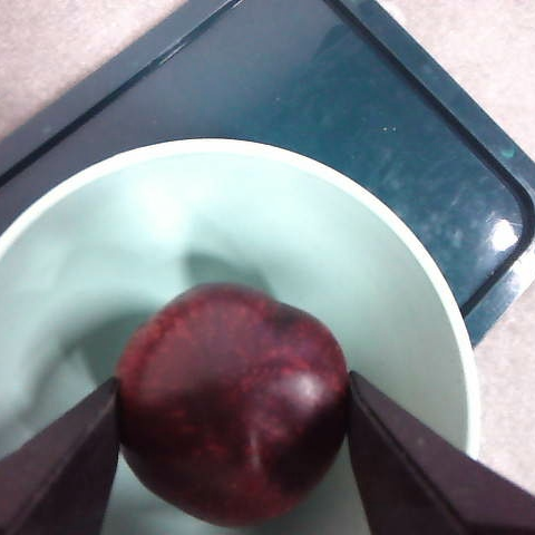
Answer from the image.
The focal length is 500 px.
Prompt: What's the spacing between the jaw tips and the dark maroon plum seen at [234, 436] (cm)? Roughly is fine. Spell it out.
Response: two centimetres

